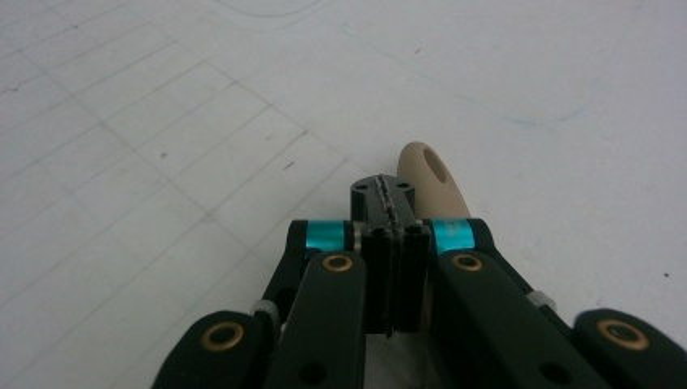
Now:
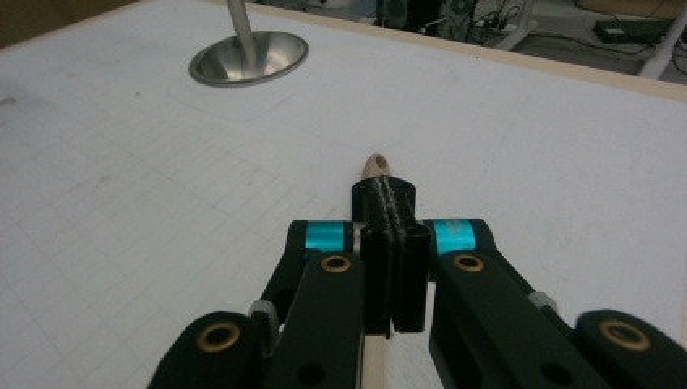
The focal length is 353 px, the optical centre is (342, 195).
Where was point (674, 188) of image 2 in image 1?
out of view
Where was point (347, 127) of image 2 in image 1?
[473, 64]
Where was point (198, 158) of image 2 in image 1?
[172, 83]
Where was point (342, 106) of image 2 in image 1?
[453, 18]
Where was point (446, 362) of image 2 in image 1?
on the gripper
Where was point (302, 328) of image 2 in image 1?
on the gripper
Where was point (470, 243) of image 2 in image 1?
on the gripper
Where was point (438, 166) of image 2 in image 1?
[670, 180]
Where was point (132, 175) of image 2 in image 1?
[16, 103]
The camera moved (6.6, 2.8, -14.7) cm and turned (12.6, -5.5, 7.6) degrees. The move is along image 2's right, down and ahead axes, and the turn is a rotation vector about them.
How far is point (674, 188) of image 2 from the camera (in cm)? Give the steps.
In image 1: out of view, so can't triangulate
Estimated depth ≈ 23.5 cm
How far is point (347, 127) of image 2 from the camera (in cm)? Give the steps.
In image 1: (473, 64)
Lens distortion: small
Without the rotation = (473, 64) rotated by (-12.6, 5.5, -7.6) degrees = (490, 126)
Shift in x = 490 - 347 = 143 px
Pixels from centre = 490 - 342 = 148 px
Depth = (focal length × move right - pixels from centre × move ahead) / shift = (353 × 6.6 - 148 × (-14.7)) / 143 = (2329.8 - (-2175.6)) / 143 = 4505.4 / 143 = 31.5 cm
